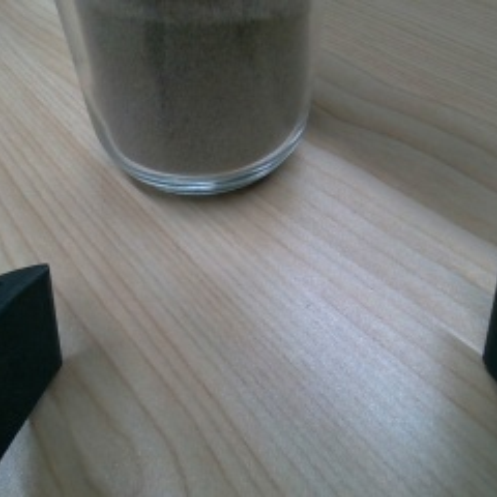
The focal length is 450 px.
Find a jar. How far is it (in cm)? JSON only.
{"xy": [195, 67], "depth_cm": 11.3}
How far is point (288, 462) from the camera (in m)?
0.101
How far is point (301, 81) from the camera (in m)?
0.138
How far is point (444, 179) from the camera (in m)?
0.156
